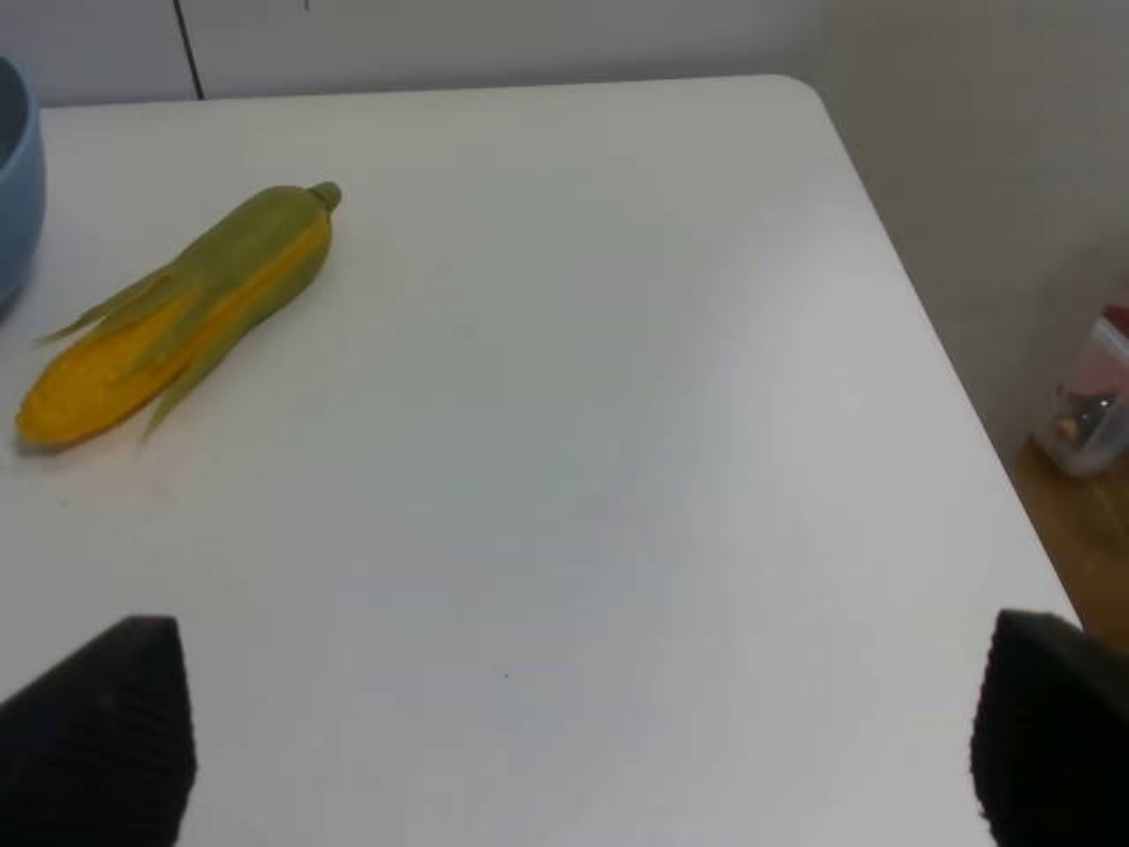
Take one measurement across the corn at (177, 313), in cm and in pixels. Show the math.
Actual span ≈ 5.2 cm
Endpoints: (150, 273), (214, 367)
Apparent span = √((214 − 150)² + (367 − 273)²) = 114 px
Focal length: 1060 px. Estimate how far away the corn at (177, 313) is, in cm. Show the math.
Distance = focal length × actual span ÷ apparent span = 1060 × 5.2 ÷ 114 = 48.4 cm
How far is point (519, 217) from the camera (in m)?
0.603
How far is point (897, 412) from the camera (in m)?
0.505
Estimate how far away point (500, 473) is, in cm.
47.7
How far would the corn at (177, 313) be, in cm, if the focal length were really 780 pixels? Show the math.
Distance = focal length × actual span ÷ apparent span = 780 × 5.2 ÷ 114 = 35.6 cm
